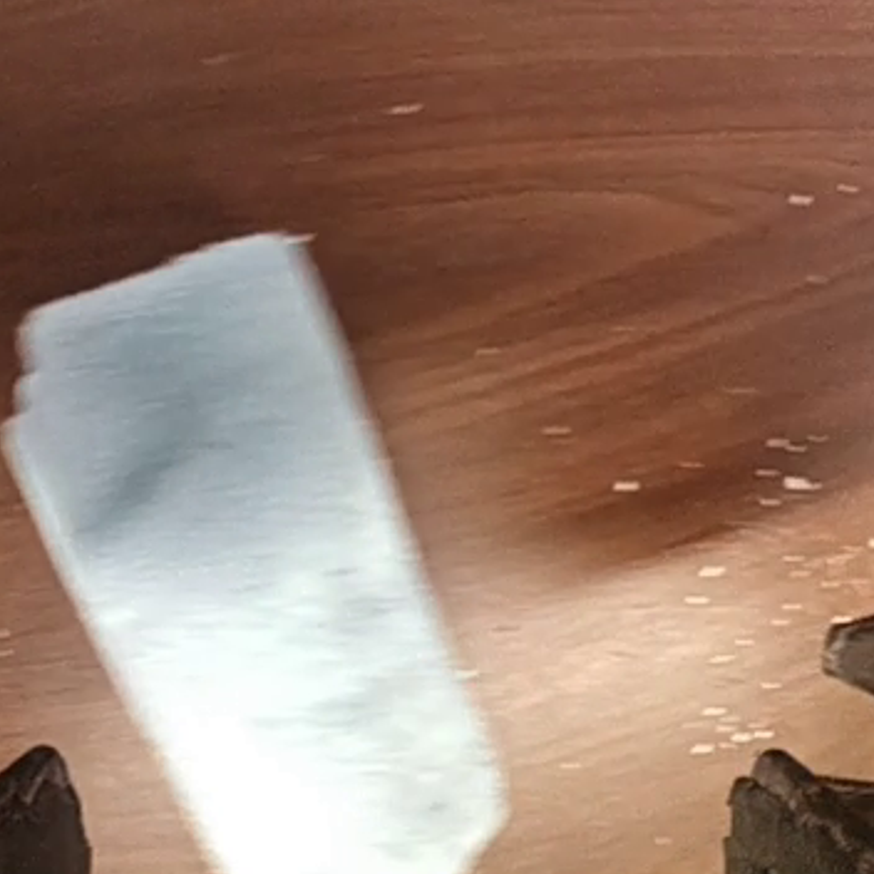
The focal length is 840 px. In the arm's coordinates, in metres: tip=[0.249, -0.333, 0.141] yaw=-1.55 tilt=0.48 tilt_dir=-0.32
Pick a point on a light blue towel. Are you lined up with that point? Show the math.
Light blue towel: pixel (192, 443)
Going straight down, the gripper lands at: (341, 631)
Gap right in the picture ≈ -0.030 m
Gap up in the picture ≈ 0.041 m
Picture right, in the arm's axes = (cos(yaw), sin(yaw)) = (cos(-1.55), sin(-1.55)) = (0.021, -1.000)
Picture up, in the arm's axes = (-sin(yaw), cos(yaw)) = (1.000, 0.021)
Move = gap right · picture right + gap up · picture up = -0.030 · (0.021, -1.000) + 0.041 · (1.000, 0.021) = (0.040, 0.031) m
Goal = tip + move = (0.249, -0.333) + (0.040, 0.031) = (0.289, -0.302) m
Distance to move = √(0.040² + 0.031²) = 0.051 m
Lined up (within 0.02 m)? 0.051 ≥ 0.02, so no
